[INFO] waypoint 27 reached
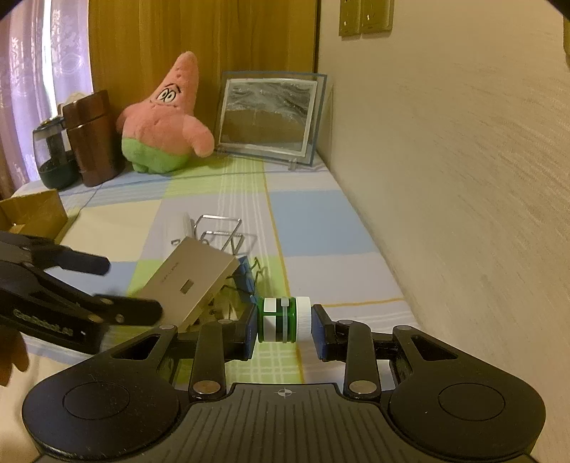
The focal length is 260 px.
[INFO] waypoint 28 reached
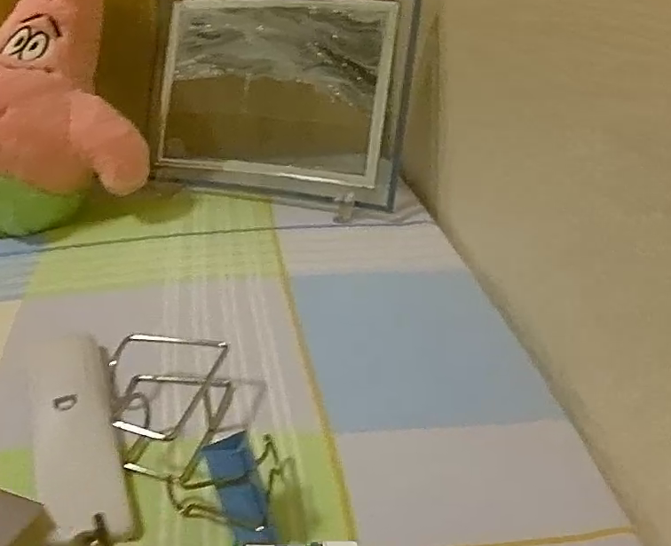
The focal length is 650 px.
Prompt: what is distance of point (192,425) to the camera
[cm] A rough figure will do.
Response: 30 centimetres

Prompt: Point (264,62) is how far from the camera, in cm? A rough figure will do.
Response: 50 centimetres

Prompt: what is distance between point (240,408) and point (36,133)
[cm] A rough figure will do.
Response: 27 centimetres

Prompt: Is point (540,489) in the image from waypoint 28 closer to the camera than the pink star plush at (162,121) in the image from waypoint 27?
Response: yep

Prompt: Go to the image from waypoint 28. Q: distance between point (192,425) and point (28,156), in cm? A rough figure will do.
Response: 26 centimetres

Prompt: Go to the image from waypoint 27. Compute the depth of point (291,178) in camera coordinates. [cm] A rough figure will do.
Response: 44 centimetres

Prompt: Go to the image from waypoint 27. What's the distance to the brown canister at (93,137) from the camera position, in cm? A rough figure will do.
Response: 40 centimetres

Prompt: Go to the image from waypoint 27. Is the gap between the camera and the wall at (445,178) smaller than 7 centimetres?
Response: nope

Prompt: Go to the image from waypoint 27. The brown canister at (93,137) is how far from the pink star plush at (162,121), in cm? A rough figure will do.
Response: 17 centimetres

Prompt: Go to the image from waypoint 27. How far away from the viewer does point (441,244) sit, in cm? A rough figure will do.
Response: 20 centimetres

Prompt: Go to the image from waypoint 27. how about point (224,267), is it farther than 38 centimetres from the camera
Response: nope

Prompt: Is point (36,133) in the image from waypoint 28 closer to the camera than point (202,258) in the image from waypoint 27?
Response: nope

